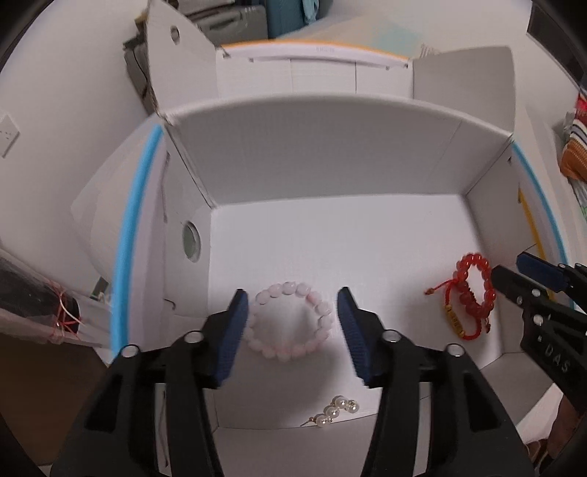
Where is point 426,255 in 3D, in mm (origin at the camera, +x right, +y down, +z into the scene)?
(141, 15, 207)

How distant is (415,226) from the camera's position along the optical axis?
221 millimetres

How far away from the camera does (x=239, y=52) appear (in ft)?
0.838

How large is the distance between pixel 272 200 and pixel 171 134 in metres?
0.125

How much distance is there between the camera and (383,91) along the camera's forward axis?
1.004 feet

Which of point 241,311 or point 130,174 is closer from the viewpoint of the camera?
point 241,311

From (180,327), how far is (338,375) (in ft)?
0.437

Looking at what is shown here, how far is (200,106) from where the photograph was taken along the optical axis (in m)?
0.122

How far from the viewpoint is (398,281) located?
0.647 feet

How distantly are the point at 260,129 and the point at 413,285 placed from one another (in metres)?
0.193

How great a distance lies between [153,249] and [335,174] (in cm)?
16.4

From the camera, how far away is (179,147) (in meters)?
0.144

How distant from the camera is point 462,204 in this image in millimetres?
234

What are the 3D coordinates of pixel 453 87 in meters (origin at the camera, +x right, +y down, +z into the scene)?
(0.235, -0.224, 0.204)

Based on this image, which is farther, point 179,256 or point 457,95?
point 457,95

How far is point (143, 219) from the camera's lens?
10.1 centimetres

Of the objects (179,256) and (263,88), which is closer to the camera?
(179,256)

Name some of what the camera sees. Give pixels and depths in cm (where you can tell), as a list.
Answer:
- red bead bracelet (477, 286)
- pink bead bracelet (289, 321)
- white cardboard box (330, 154): 17.7 cm
- gold charm (455, 323): 17.4 cm
